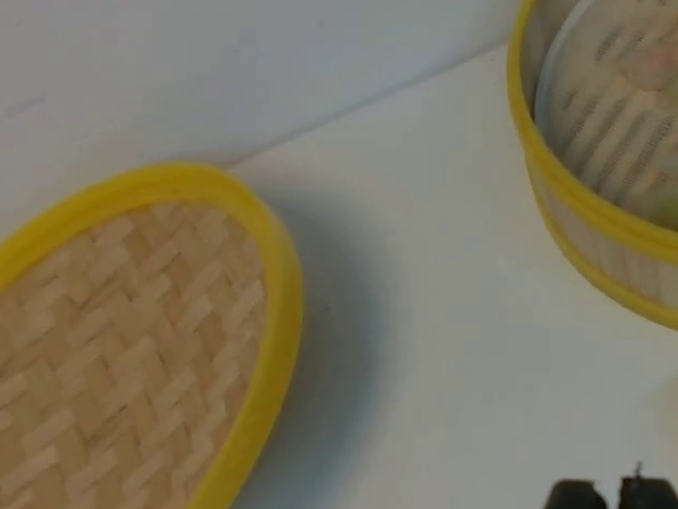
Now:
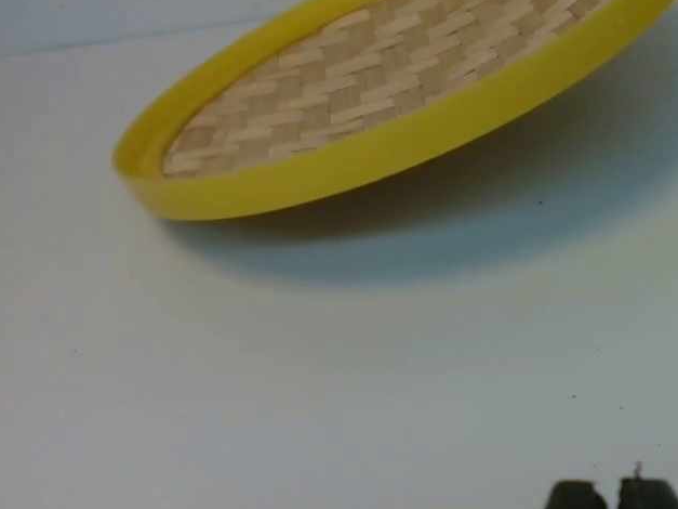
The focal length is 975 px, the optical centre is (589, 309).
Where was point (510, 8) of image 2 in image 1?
[144, 299]
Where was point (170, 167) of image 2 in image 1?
out of view
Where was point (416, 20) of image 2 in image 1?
[52, 311]
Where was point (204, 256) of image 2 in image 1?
out of view
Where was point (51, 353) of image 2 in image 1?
out of view
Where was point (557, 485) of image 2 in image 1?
on the gripper
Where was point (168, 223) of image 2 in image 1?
out of view
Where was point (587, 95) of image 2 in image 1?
hidden
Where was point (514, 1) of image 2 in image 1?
[145, 289]
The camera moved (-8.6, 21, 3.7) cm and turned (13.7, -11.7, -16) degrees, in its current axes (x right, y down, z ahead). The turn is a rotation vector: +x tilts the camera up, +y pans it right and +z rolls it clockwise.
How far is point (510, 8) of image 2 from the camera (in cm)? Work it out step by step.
Same point in image 1: (144, 299)
Lens distortion: small
Corrected for the turn = (144, 299) rotated by (-13.7, 11.7, 16) degrees = (349, 436)
Shift in y = 436 - 8 = 428 px
Pixels from centre = 436 - 309 = 127 px
Depth = (focal length × move down - pixels from centre × move ahead) / shift = (975 × 21 - 127 × 3.7) / 428 = (20475 - 469.9) / 428 = 20005.1 / 428 = 46.7 cm
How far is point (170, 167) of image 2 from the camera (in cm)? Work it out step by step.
Same point in image 1: out of view, so can't triangulate
Depth by eye ≈ 40.9 cm
